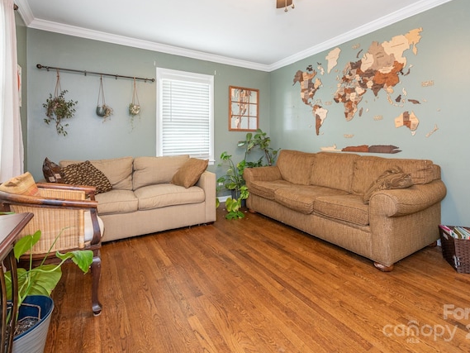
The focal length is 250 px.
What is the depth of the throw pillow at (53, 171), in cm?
267.6
